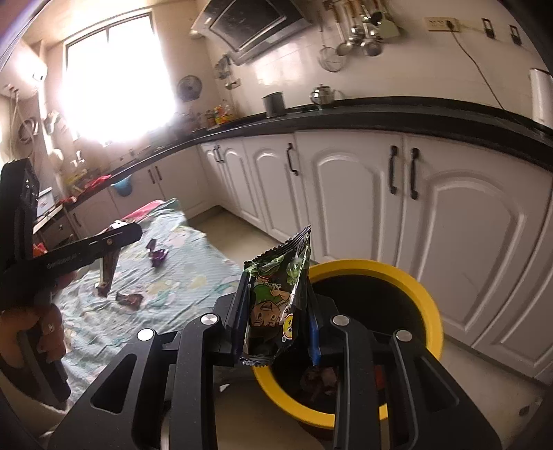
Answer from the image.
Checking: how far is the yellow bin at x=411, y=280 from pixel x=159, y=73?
roughly 2617 mm

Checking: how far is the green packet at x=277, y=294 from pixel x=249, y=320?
roughly 19 mm

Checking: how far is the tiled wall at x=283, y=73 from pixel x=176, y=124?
roughly 1258 mm

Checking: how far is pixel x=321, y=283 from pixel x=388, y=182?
roughly 332 mm

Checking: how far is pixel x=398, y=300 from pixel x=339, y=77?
roughly 1169 mm

